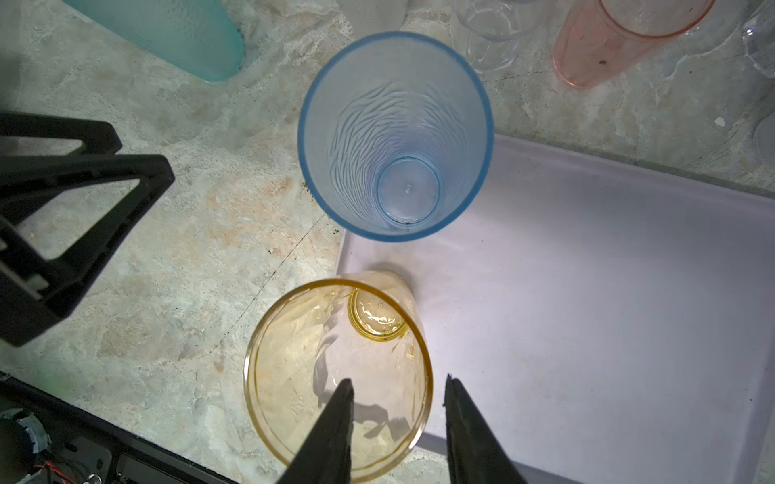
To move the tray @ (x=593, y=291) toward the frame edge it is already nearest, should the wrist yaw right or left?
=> left
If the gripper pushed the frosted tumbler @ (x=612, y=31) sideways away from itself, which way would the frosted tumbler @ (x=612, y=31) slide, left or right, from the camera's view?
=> right
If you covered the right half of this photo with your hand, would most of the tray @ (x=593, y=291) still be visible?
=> no
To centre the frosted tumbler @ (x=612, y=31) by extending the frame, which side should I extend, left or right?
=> right
